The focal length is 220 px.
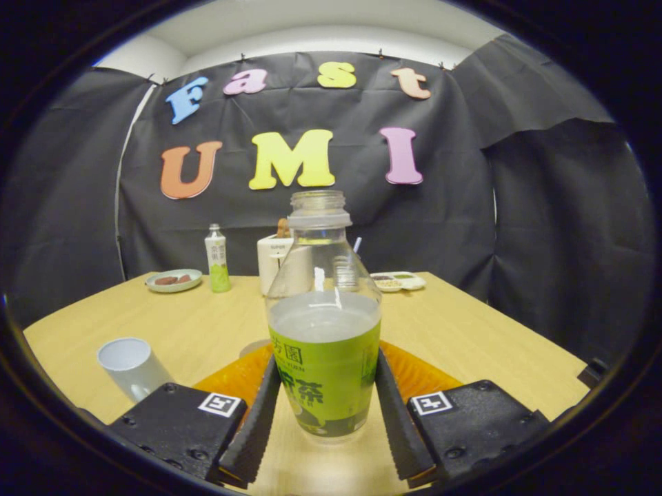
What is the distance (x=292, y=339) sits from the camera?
0.09 m

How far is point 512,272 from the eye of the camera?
0.63 metres

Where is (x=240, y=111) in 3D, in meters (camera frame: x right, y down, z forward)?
(-0.411, -0.721, 0.758)

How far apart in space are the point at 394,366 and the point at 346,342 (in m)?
0.04

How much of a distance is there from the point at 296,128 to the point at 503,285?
1120 mm

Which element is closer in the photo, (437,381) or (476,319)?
(437,381)

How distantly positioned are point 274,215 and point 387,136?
587 millimetres

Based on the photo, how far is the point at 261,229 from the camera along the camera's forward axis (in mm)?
817

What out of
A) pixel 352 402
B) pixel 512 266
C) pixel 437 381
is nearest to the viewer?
pixel 437 381

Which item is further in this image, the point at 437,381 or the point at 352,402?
the point at 352,402

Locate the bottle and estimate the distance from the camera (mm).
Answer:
(324, 331), 92 mm

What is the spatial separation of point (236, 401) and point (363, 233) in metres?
0.80

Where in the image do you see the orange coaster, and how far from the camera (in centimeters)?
(413, 375), 9.0 centimeters

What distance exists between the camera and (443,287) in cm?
57.8

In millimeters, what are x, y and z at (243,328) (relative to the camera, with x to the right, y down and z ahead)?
(-165, 175, 372)

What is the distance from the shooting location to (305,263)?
0.11 metres

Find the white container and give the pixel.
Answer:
(282, 265)

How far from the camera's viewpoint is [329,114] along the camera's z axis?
0.79 metres

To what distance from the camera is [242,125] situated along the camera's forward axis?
2.525 feet

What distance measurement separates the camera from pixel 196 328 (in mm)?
352
